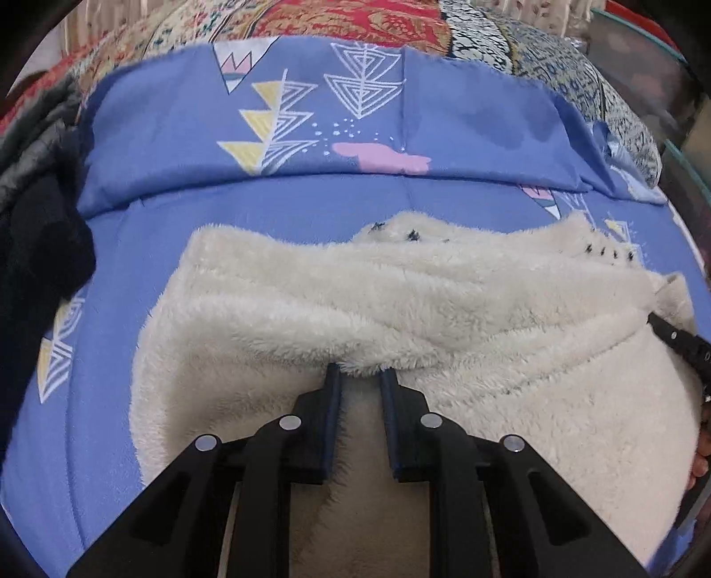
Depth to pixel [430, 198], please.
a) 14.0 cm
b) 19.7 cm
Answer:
b
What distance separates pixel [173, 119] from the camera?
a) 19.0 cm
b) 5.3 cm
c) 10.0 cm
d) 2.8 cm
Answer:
a
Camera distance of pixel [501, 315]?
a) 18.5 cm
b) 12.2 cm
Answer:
b
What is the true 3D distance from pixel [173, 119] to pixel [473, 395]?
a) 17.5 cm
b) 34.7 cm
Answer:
b
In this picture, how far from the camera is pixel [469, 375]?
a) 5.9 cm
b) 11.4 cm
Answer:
b
